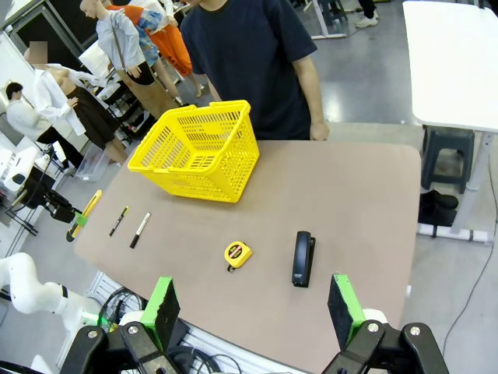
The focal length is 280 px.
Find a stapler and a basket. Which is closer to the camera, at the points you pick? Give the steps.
Stapler: pixel (303, 257), depth: about 57.6 cm
Basket: pixel (194, 152), depth: about 100.3 cm
Depths: 57.6 < 100.3
Answer: stapler
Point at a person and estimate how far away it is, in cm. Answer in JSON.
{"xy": [257, 54], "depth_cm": 82.3}
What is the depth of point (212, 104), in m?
0.803
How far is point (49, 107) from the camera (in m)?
1.783
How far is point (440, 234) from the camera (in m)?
1.286
